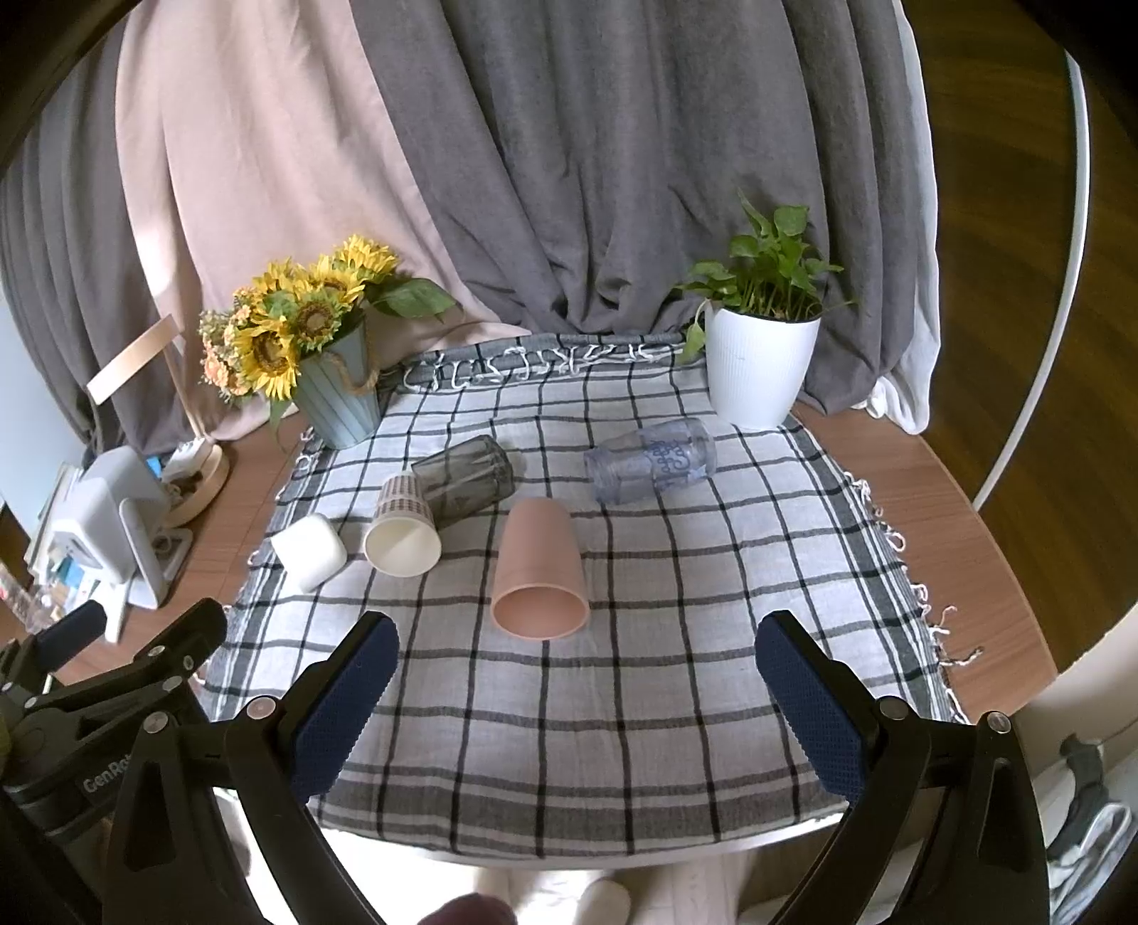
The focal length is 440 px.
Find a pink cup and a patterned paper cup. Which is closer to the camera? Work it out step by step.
Pink cup: at (540, 569), depth ≈ 31.8 cm
Patterned paper cup: at (401, 526), depth ≈ 37.7 cm
Comparison: 31.8 < 37.7
Closer: pink cup
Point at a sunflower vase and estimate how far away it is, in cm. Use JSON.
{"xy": [336, 390], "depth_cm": 50.5}
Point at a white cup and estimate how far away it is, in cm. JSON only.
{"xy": [308, 551], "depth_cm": 37.1}
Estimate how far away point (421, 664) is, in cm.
33.8
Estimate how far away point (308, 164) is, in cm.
40.0
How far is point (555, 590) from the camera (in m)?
0.361
